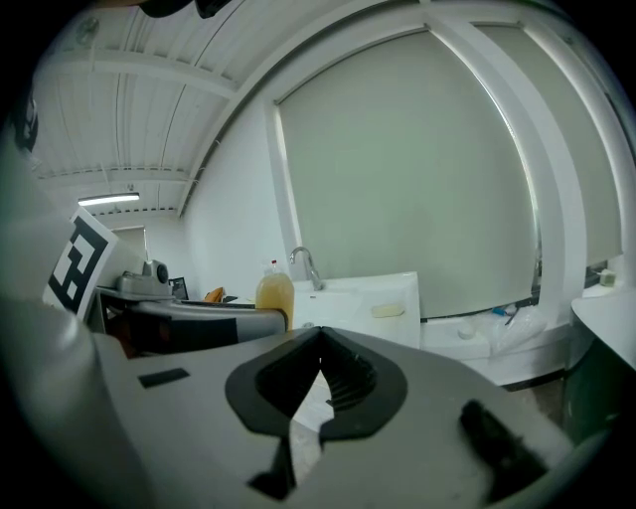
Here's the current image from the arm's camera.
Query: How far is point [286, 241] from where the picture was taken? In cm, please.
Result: Roughly 103.8 centimeters
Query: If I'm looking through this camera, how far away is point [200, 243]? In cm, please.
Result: Roughly 212.4 centimeters
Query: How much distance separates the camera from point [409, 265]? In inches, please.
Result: Roughly 30.6 inches
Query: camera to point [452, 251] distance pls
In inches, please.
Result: Roughly 25.5 inches
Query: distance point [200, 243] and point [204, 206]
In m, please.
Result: Roughly 0.646 meters
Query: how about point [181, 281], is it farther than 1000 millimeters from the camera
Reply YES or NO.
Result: YES
